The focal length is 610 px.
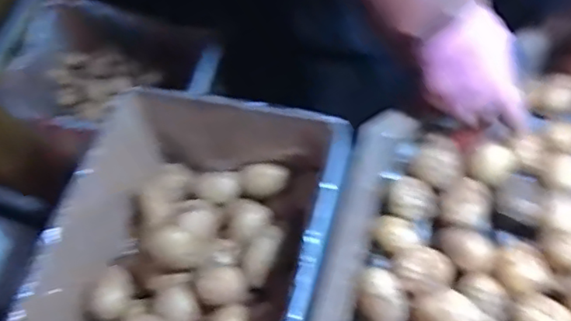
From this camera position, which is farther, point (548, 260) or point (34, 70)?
point (34, 70)

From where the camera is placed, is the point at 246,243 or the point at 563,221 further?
the point at 246,243

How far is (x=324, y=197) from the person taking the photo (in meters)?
0.609

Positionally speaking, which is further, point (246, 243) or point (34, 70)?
point (34, 70)

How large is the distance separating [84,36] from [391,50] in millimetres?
470

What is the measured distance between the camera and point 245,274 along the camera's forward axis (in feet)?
2.208

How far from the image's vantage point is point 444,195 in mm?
626

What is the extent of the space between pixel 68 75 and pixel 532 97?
0.714 m

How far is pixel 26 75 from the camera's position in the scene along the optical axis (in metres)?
0.967

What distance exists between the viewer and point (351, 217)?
0.596 m

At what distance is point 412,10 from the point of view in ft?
1.854

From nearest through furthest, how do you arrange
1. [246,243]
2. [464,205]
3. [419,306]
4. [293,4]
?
[419,306], [464,205], [246,243], [293,4]

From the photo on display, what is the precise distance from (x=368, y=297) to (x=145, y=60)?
2.058 ft

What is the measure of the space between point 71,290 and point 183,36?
46.8cm

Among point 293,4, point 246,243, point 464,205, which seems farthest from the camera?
point 293,4

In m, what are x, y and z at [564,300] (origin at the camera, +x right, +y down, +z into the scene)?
(0.272, 0.136, 0.564)

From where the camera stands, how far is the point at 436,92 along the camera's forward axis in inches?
24.07

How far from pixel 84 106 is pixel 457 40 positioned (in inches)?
24.93

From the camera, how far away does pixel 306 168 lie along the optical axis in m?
0.738

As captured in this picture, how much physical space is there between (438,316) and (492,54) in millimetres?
253

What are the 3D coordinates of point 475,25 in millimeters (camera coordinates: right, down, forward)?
(179, -127, 563)

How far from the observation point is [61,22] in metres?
0.942

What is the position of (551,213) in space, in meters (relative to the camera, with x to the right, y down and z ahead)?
(0.274, 0.054, 0.601)
